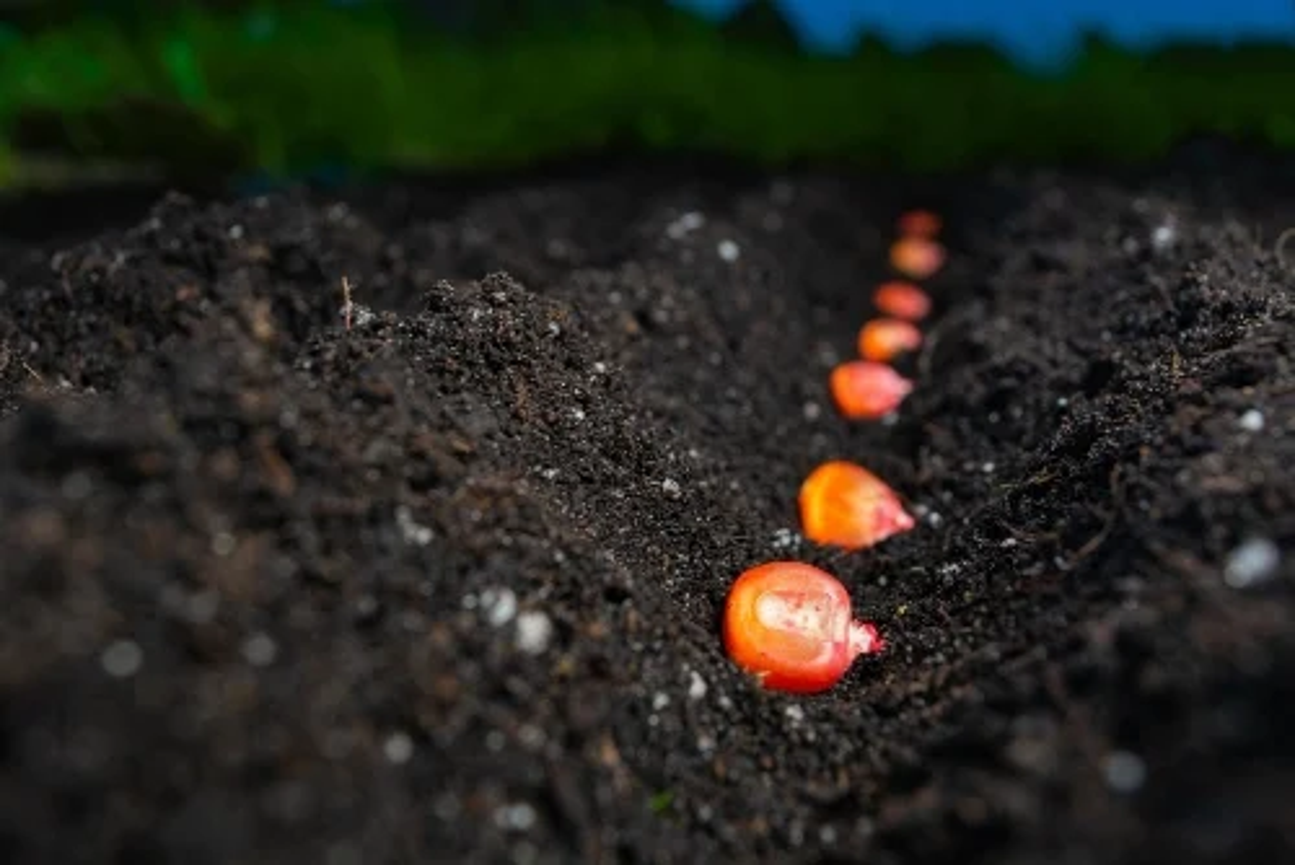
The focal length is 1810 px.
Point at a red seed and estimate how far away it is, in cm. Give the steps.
Pixel: (793, 628)
Edge pixels: (729, 599), (879, 651)
Apparent size = √((879 - 729)² + (651 - 599)²) = 159 px
Actual size ≈ 1.1 cm
Distance from the camera = focal length · actual size / apparent size = 1810 · 1.1 / 159 = 12.5 cm
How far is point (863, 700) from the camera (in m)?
0.123
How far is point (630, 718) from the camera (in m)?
0.114
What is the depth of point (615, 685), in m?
0.114
